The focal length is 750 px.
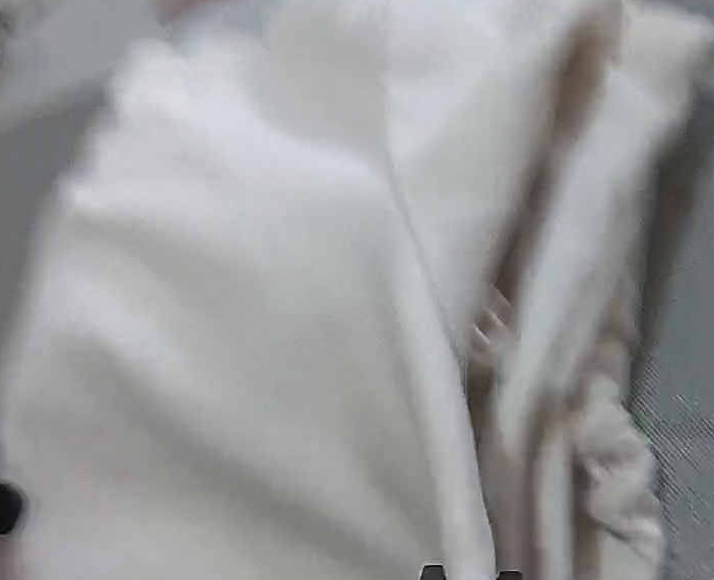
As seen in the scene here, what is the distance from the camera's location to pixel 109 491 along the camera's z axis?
0.223m

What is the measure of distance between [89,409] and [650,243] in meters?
0.192

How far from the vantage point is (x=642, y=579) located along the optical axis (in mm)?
171

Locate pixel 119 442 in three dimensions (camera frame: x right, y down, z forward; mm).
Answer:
(-74, 44, 225)

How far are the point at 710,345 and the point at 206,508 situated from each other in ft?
0.524

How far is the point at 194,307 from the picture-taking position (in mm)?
224

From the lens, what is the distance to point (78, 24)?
55.7 cm

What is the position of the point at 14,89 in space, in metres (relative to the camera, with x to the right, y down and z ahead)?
(-0.275, -0.166, 0.554)

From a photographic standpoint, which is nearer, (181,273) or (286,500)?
(286,500)

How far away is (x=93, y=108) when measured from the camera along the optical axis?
46.8 centimetres

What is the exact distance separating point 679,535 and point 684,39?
0.141 metres

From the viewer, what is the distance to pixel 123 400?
226 mm

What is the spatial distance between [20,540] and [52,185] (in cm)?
27.5

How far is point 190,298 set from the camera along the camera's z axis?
0.226 m

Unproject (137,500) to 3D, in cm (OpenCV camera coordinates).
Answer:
(-6.8, 6.1, 21.8)

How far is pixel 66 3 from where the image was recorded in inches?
23.58

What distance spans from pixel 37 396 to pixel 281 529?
103 mm

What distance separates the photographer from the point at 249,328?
212mm

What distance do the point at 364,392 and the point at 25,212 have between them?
337 mm
